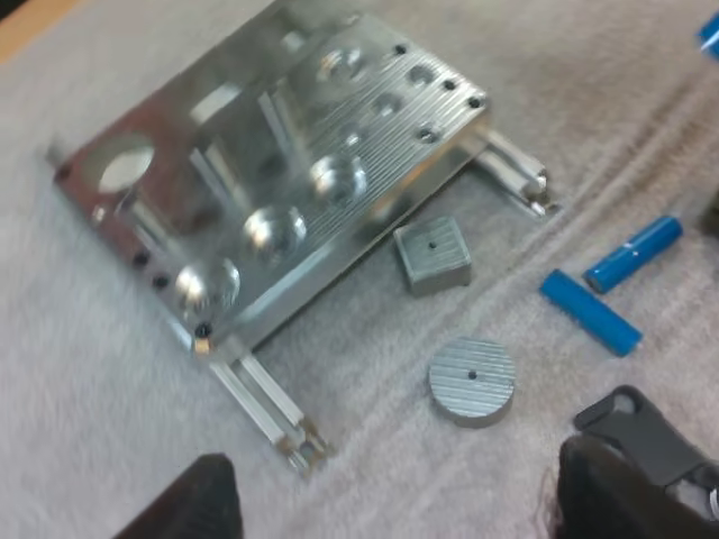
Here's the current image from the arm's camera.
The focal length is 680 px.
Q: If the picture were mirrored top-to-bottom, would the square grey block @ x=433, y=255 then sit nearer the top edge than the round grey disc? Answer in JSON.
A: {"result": "no"}
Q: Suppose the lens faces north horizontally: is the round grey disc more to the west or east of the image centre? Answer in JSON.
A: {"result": "east"}
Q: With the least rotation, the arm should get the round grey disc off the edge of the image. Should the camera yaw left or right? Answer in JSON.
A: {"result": "left"}
